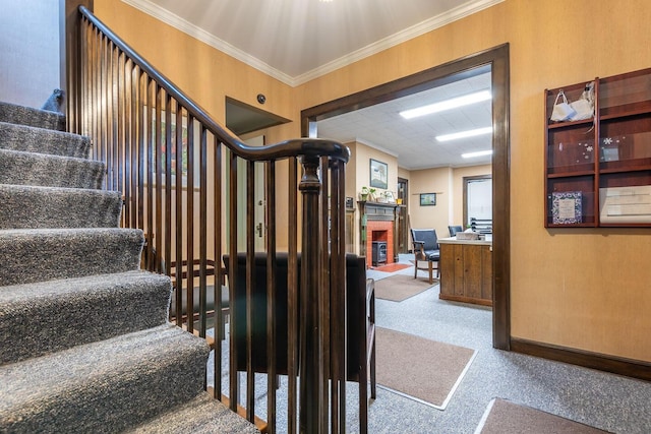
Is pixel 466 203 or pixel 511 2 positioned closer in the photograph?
pixel 511 2

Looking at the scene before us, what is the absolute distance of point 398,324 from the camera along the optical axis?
117 inches

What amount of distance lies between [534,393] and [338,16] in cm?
322

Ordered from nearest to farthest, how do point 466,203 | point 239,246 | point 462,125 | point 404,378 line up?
1. point 404,378
2. point 239,246
3. point 462,125
4. point 466,203

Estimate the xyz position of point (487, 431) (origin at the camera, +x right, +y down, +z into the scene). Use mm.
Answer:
(806, 1067, 1449)

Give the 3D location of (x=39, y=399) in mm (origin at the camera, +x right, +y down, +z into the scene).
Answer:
(-745, 476, 758)

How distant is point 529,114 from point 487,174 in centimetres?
710

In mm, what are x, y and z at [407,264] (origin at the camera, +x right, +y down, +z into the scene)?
(1995, 1165, 7105)

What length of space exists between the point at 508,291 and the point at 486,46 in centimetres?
203

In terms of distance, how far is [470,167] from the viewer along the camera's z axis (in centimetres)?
892

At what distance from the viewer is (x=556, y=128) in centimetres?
215

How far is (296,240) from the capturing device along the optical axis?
0.90 meters

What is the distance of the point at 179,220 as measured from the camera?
123 cm

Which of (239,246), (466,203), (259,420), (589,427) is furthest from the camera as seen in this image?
(466,203)

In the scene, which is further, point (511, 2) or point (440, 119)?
point (440, 119)

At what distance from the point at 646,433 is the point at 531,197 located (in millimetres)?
1468

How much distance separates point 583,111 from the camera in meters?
2.06

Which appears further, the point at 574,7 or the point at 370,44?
the point at 370,44

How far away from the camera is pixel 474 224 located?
8.78 meters

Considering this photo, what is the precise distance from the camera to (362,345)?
1.37m

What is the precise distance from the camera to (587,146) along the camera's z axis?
2057 mm

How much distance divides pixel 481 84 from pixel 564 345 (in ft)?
10.3

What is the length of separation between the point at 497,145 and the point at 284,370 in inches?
90.3
